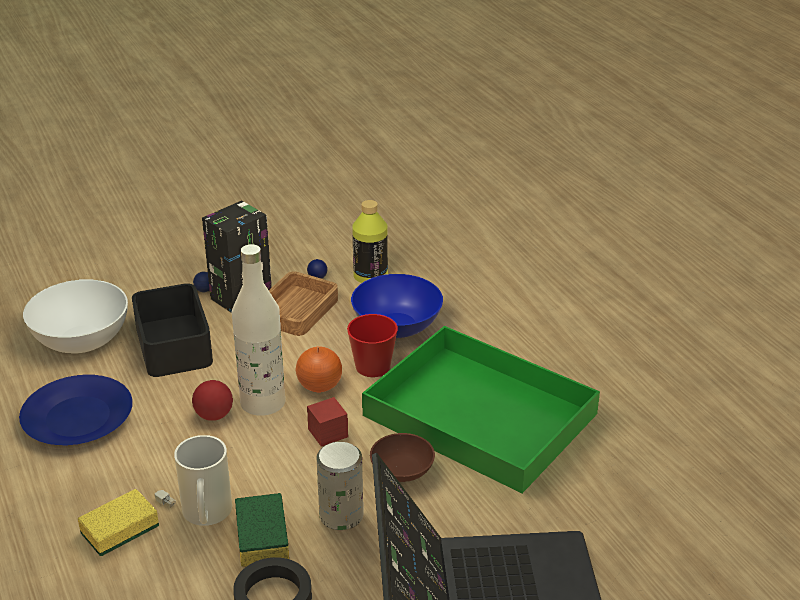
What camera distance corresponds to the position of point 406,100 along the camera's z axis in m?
2.998

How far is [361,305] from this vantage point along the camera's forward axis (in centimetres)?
219.5

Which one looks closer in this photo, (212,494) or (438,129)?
(212,494)

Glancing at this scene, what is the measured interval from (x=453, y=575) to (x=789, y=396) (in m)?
0.718

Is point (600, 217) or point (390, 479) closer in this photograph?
point (390, 479)

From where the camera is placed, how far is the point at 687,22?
3.437 m

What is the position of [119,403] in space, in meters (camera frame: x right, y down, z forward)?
(-0.468, 0.173, 1.989)

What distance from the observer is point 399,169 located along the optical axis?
269.6 cm

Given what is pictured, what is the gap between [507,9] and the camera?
11.549 ft

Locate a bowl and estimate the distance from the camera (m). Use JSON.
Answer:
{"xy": [405, 455], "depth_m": 1.893}

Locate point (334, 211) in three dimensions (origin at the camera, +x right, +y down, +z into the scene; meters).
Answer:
(-0.139, -0.188, 2.539)

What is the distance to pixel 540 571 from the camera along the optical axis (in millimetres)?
1682

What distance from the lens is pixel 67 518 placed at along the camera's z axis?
5.852 ft

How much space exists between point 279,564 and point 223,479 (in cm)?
15.7

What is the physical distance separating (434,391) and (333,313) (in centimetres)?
29.8

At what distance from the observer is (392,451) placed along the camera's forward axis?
189.4cm

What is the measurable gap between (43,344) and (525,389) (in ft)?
2.769

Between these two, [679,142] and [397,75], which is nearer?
[679,142]
